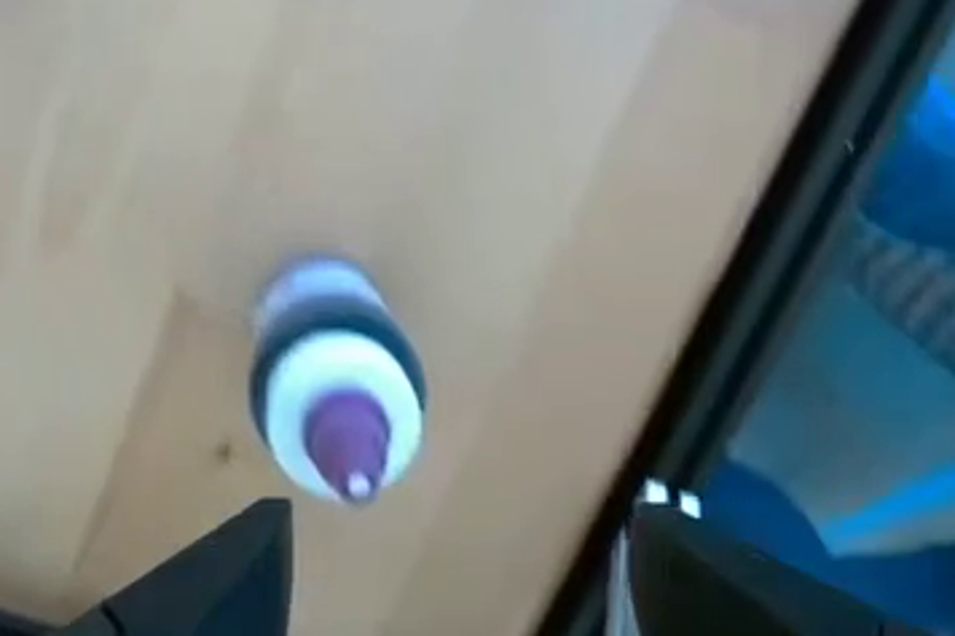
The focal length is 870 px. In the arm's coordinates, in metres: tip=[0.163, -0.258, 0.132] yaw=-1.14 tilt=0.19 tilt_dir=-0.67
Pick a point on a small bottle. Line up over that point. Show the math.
Small bottle: pixel (336, 398)
Going straight down, the gripper lands at: (399, 437)
Gap right in the picture ~ -0.010 m
Gap up in the picture ~ 0.007 m
Picture right, in the arm's axes = (cos(yaw), sin(yaw)) = (cos(-1.14), sin(-1.14)) = (0.418, -0.909)
Picture up, in the arm's axes = (-sin(yaw), cos(yaw)) = (0.909, 0.418)
Move = gap right * picture right + gap up * picture up = -0.010 * (0.418, -0.909) + 0.007 * (0.909, 0.418) = (0.002, 0.012) m
Target = tip + move = (0.163, -0.258) + (0.002, 0.012) = (0.165, -0.246) m
Length of the move = sqrt(0.002**2 + 0.012**2) = 0.012 m
Lined up before moving (within 0.02 m)? 0.012 < 0.02, so yes
